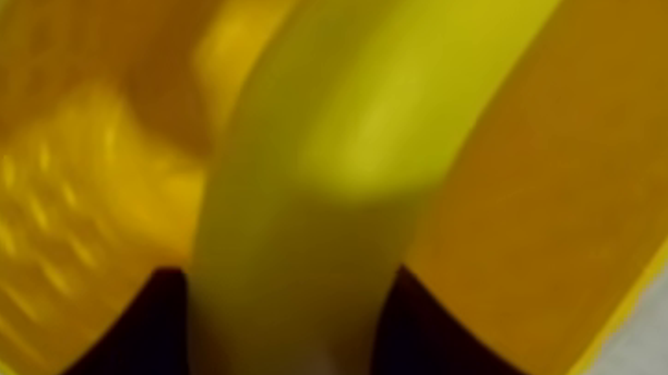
The surface at (667,228) and the surface at (536,222): distance?
Options: 0.7 inches | 2.0 inches | 1.2 inches | 3.5 inches
2.0 inches
Straight-line distance, the surface at (585,228) to the surface at (467,218)?
Options: 1.0 inches | 2.0 inches | 4.0 inches
2.0 inches
Work out whether the surface at (667,228) or the surface at (144,132) is the more distant one.
Options: the surface at (144,132) | the surface at (667,228)
the surface at (144,132)
Give an estimate of the distance between the surface at (589,329) and the surface at (626,231).
Options: 0.3 inches | 0.5 inches | 1.2 inches | 0.8 inches
1.2 inches
Nearer to camera: the surface at (589,329), or the surface at (467,218)?
Options: the surface at (467,218) | the surface at (589,329)
the surface at (589,329)
Checking: how far is the surface at (536,222) from my camera right now?
Options: 39.2 inches | 9.1 inches | 18.9 inches
9.1 inches
Does the surface at (626,231) fall at a range of less than 4.3 inches from the camera?
Options: Yes | No
No
